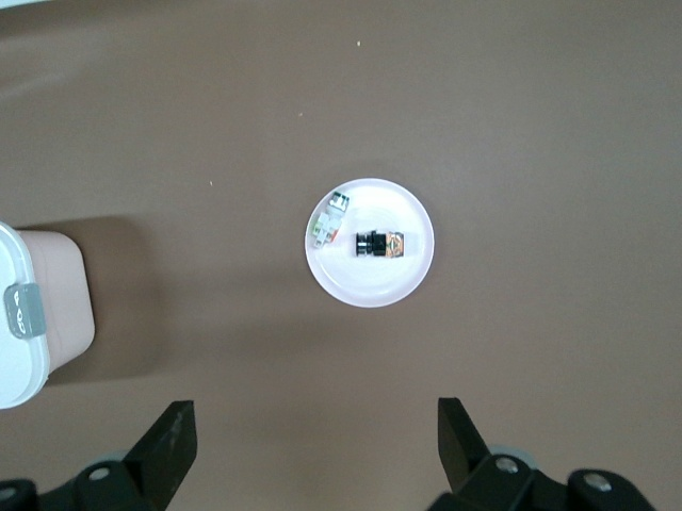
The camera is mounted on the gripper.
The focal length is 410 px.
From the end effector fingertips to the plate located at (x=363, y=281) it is 17.7 in.
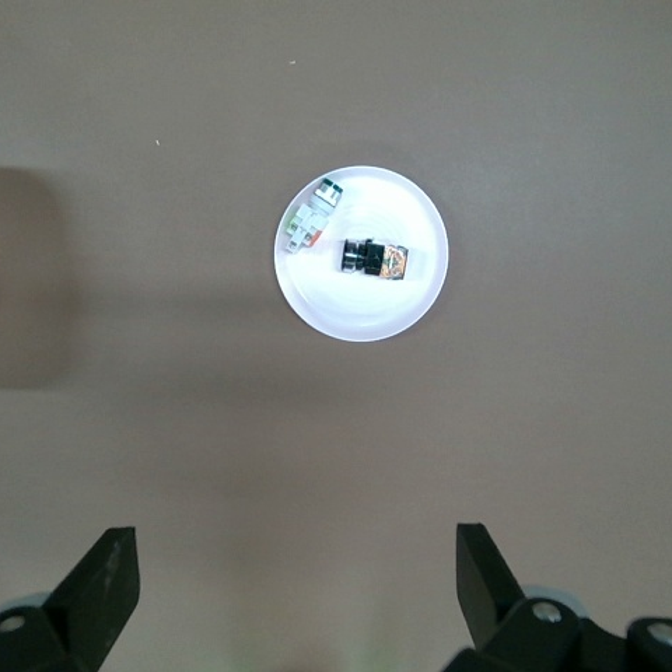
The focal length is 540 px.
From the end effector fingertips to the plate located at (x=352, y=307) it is 17.6 in.
